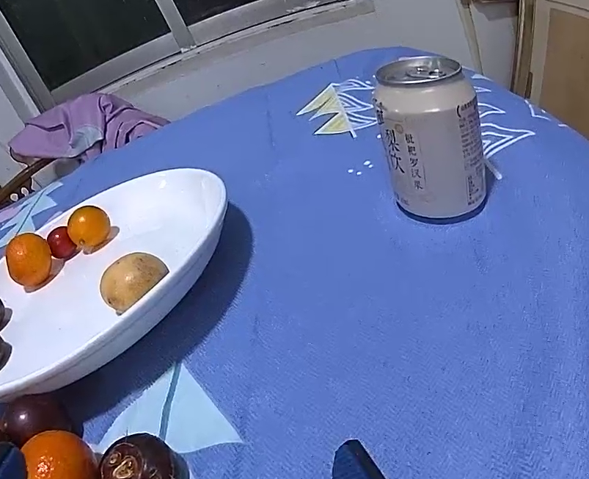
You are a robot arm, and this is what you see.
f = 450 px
<question>is the surface at 429,135 closer than 12 cm to the camera
Write 1 for yes and 0 for no.</question>
<answer>0</answer>
<question>Assess if the surface at 511,467 is at a larger distance from the camera than the surface at 340,411. Write 1 for yes and 0 for no.</question>
<answer>0</answer>
<question>How far is the surface at 429,135 to the surface at 185,474? Answer in a sentence.</question>
<answer>The real-world distance between the surface at 429,135 and the surface at 185,474 is approximately 21.6 cm.</answer>
<question>Going by depth from the camera, is the surface at 78,186 the nearer one relative to the surface at 75,375? Write 1 for yes and 0 for no.</question>
<answer>0</answer>
<question>Does the camera see the surface at 105,48 at a greater distance than the surface at 185,474? Write 1 for yes and 0 for no.</question>
<answer>1</answer>
<question>how far is the surface at 78,186 from the surface at 75,375 in real life
Answer in a sentence.</question>
<answer>The actual distance between the surface at 75,375 and the surface at 78,186 is close to 38.0 cm.</answer>
